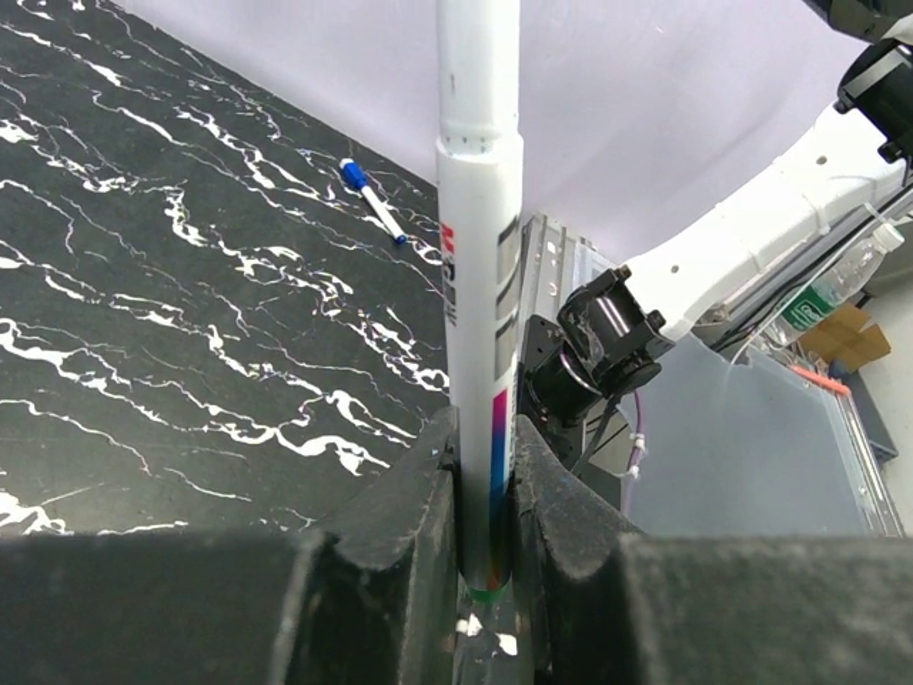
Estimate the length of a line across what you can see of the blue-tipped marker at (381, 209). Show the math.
Actual size ≈ 10.8 cm
Endpoints: (341, 160), (407, 240)
Size in the image = sqrt((407 - 341)^2 + (240 - 160)^2) = 104 px
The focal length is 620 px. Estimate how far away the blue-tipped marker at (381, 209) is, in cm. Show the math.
Distance = focal length * actual size / size in the image = 620 * 10.8 / 104 = 64.4 cm
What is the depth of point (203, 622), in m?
0.031
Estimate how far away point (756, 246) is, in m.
0.437
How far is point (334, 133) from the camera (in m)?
0.666
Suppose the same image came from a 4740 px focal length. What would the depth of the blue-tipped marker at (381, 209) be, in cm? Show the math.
Distance = focal length * actual size / size in the image = 4740 * 10.8 / 104 = 492.2 cm
